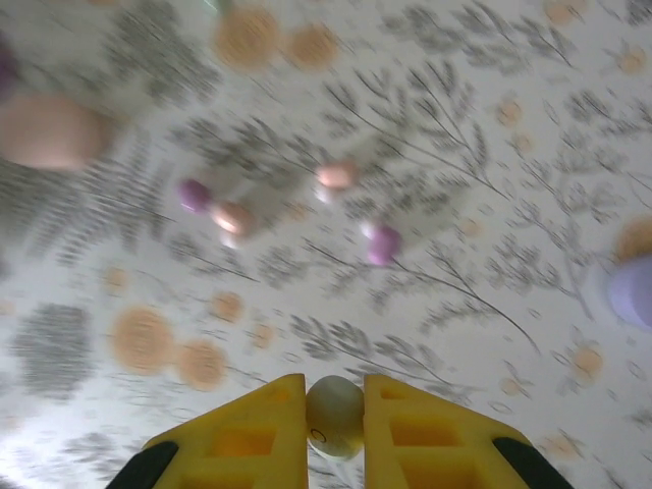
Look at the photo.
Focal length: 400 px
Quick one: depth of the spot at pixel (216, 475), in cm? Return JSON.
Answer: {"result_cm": 5.8}
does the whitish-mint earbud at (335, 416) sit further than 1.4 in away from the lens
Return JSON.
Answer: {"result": true}
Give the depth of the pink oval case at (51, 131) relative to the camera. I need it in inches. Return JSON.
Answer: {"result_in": 9.2}
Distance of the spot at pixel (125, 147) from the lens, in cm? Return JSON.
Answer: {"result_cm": 24.8}
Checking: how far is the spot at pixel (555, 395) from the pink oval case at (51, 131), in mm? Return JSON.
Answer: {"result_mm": 323}
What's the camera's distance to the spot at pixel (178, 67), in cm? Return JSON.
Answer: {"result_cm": 24.6}
